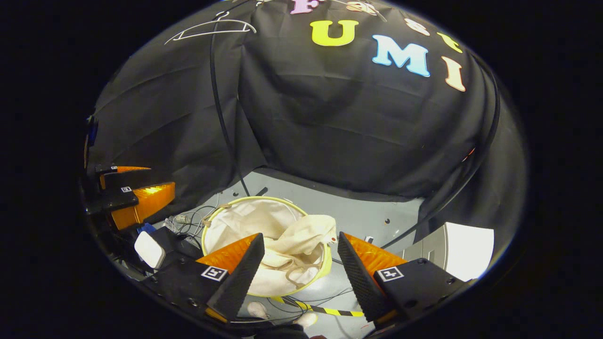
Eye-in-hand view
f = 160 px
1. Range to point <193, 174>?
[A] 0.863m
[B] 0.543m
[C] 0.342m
A
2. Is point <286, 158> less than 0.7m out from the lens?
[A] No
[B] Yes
A
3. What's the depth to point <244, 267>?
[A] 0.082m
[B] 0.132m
A
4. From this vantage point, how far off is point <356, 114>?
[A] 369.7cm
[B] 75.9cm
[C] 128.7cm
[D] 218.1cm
B
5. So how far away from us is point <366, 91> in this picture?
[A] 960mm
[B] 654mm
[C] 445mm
B
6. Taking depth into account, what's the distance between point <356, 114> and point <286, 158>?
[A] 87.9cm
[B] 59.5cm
B
